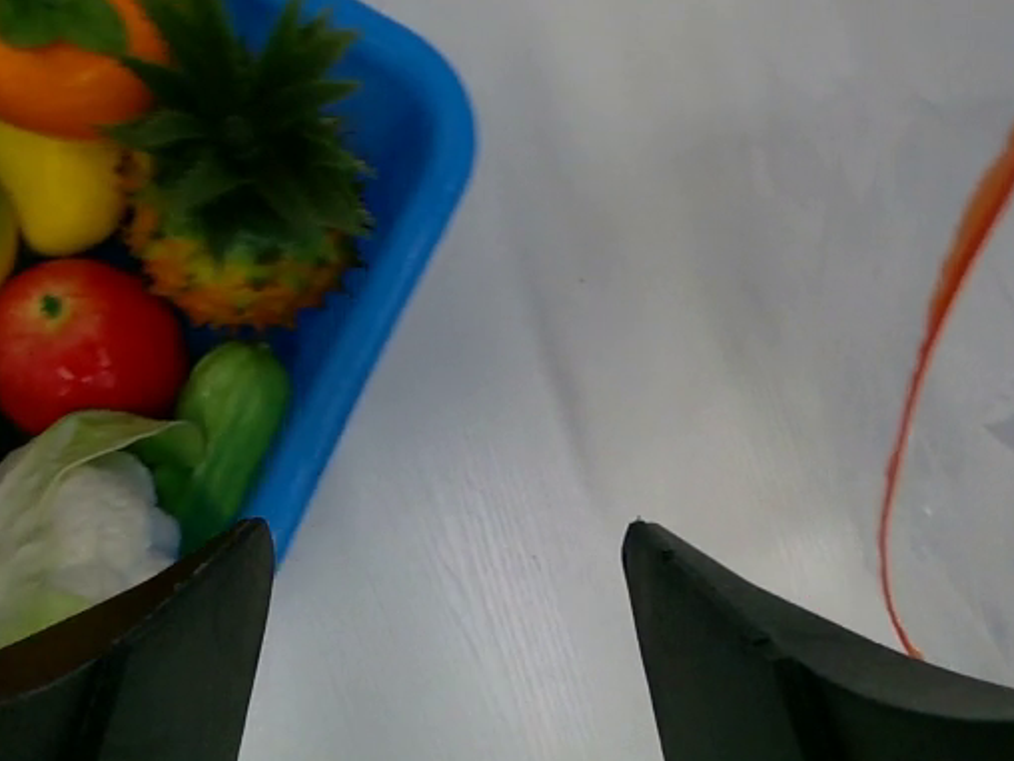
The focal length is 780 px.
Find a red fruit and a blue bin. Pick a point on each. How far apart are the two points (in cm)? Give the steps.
Red fruit: pixel (76, 336), depth ≈ 30.5 cm
Blue bin: pixel (410, 114), depth ≈ 29.4 cm
Difference across the image ≈ 15.6 cm
Depth difference = 30.5 - 29.4 = 1.1 cm
Straight-line distance = √(difference across the image² + depth difference²) = √(15.6² + 1.1²) = 15.6 cm
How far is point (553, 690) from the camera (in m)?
0.419
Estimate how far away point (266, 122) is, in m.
0.256
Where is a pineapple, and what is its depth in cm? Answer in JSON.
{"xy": [246, 224], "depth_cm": 28.6}
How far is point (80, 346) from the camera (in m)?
0.306
